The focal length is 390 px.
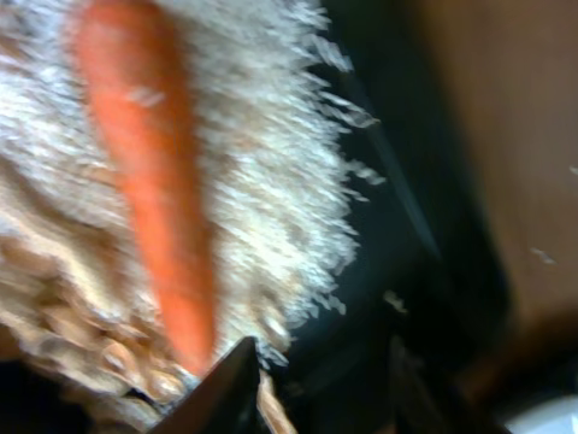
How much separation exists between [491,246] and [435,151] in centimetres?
6.7

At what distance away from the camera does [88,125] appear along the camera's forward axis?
5.28 inches

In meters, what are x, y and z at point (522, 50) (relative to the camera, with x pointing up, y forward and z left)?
(0.077, 0.169, -0.107)

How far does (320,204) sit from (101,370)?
107mm

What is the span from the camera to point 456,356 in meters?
0.182

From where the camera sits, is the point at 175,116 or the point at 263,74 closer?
the point at 175,116

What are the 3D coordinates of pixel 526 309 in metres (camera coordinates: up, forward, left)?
(-0.055, 0.220, -0.143)

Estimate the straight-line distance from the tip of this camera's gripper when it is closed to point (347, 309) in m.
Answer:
0.095

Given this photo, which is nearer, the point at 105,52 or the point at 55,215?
the point at 105,52

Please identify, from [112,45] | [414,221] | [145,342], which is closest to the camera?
[112,45]

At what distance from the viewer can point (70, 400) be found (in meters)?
0.165

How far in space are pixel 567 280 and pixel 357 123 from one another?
174 millimetres

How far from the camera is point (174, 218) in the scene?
5.10 inches

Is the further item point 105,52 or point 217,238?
point 217,238

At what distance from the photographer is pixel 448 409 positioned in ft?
0.192

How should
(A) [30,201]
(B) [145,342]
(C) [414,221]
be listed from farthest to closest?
(C) [414,221] → (B) [145,342] → (A) [30,201]

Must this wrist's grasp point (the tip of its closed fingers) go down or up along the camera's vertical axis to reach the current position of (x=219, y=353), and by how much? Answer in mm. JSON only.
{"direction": "down", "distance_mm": 22}

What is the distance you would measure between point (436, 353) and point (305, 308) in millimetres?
73

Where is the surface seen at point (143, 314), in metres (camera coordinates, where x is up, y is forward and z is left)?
(-0.037, 0.154, 0.054)

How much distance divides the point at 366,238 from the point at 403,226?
1.9 cm

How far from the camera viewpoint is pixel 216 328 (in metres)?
0.154

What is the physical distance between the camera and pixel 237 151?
144mm

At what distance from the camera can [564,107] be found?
0.602ft

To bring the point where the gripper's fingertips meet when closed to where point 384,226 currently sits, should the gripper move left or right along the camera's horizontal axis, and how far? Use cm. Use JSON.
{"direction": "right", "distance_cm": 3.6}

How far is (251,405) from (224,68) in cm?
10.7

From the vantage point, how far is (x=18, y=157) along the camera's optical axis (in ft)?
0.434

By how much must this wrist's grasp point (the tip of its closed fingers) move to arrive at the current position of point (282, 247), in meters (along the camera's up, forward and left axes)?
(0.021, 0.068, 0.011)
